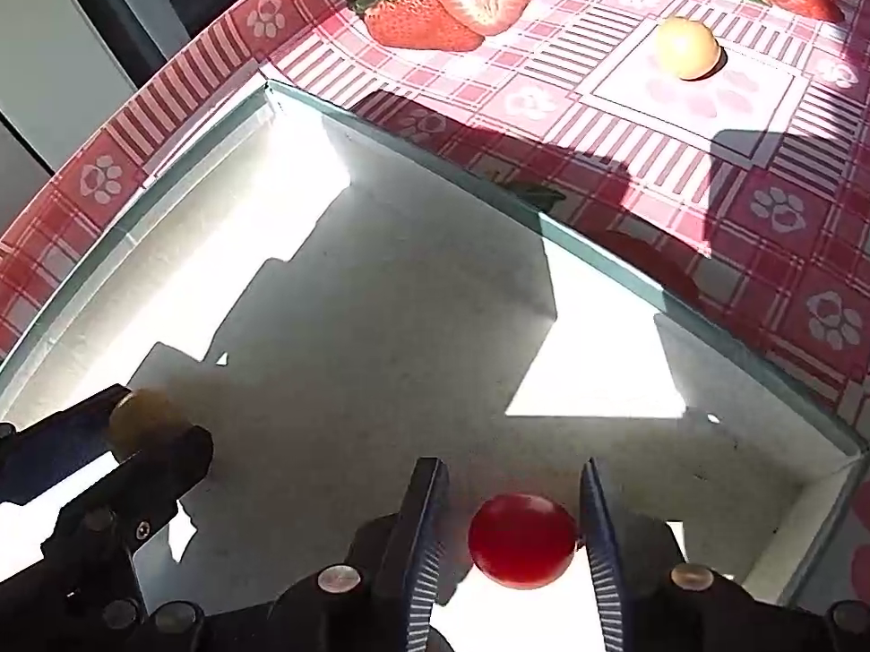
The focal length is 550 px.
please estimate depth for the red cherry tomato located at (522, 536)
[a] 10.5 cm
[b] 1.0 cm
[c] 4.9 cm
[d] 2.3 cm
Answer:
[a]
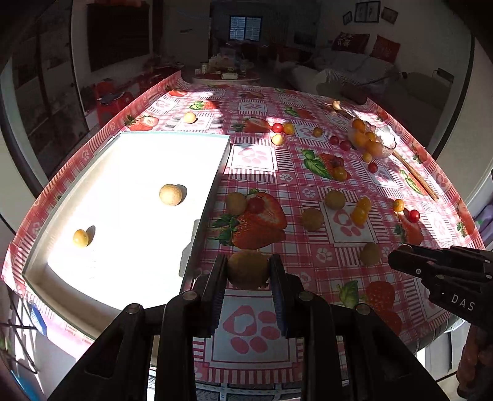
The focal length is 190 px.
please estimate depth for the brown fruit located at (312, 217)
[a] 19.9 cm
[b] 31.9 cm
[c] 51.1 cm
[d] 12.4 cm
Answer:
[a]
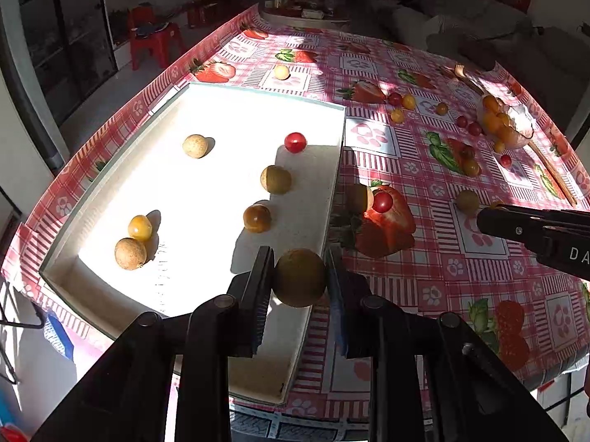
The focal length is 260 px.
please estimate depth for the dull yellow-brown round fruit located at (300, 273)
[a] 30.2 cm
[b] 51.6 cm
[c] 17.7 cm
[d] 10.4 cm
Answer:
[d]
